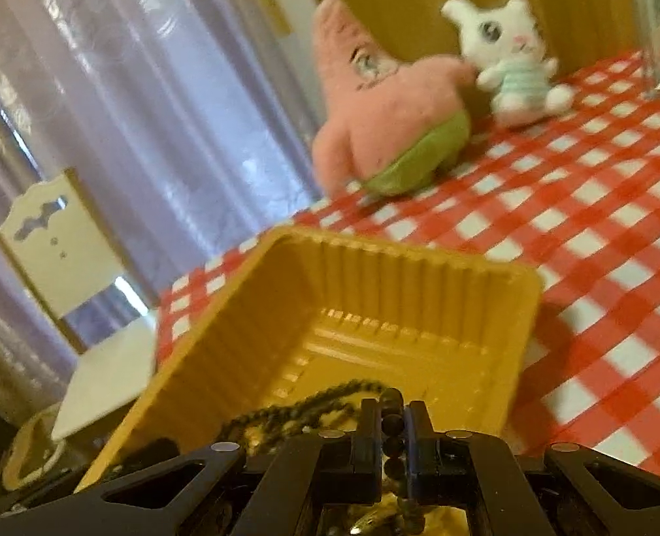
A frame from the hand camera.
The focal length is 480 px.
Q1. depth of the surface at (372,31)
A1. 57.0 cm

Q2. Tell me which of the tray @ (393,268) and the surface at (614,127) is more distant from the lens.
A2. The surface at (614,127)

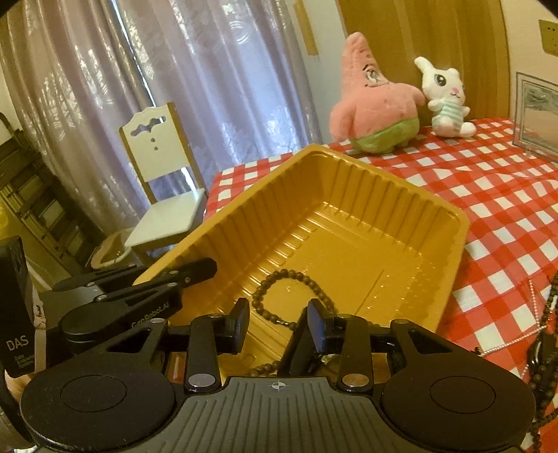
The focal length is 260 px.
Q3. depth of the yellow tray @ (437,206)
A3. 24.3 cm

